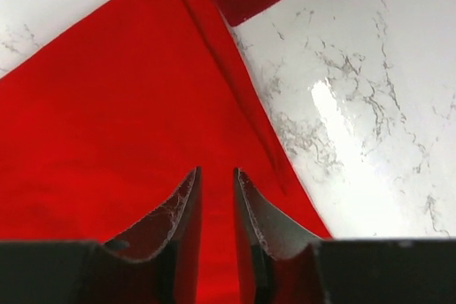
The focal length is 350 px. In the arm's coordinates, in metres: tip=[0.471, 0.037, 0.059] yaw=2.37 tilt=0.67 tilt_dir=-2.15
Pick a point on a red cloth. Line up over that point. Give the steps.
Red cloth: at (79, 142)
Spot straight below the gripper: (227, 154)
Error right in the picture ~ -0.085 m
Error up in the picture ~ 0.004 m
Picture right, in the arm's axes = (cos(yaw), sin(yaw)) = (cos(2.37), sin(2.37)) = (-0.717, 0.697)
Picture up, in the arm's axes = (-sin(yaw), cos(yaw)) = (-0.697, -0.717)
Move = error right * picture right + error up * picture up = -0.085 * (-0.717, 0.697) + 0.004 * (-0.697, -0.717) = (0.058, -0.062) m
New position = tip + move = (0.471, 0.037) + (0.058, -0.062) = (0.529, -0.025) m
Distance to move = sqrt(0.058**2 + (-0.062)**2) = 0.085 m
Lined up already (within 0.02 m)? 0.085 >= 0.02, so no
